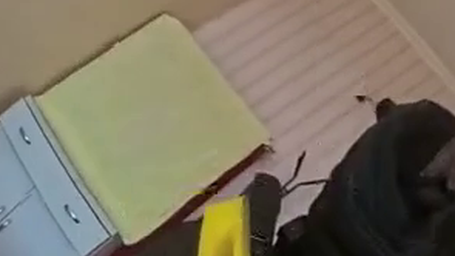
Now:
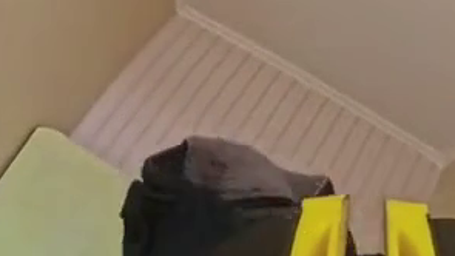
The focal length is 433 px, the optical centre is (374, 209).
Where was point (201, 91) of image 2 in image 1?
[329, 37]
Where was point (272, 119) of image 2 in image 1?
[389, 85]
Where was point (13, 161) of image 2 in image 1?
[129, 33]
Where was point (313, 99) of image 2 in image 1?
[432, 85]
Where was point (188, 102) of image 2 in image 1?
[314, 43]
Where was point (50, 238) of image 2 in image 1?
[138, 116]
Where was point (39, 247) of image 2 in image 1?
[124, 121]
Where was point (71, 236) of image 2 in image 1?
[159, 123]
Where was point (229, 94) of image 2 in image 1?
[354, 50]
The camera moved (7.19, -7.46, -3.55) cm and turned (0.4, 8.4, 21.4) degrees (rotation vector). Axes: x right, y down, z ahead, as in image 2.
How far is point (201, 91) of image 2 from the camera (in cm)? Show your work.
In image 1: (329, 37)
Lens distortion: too large to triangulate
Depth by eye ≈ 255.9 cm
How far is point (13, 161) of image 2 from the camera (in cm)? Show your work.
In image 1: (129, 33)
Lens distortion: too large to triangulate
Depth by eye ≈ 173.3 cm
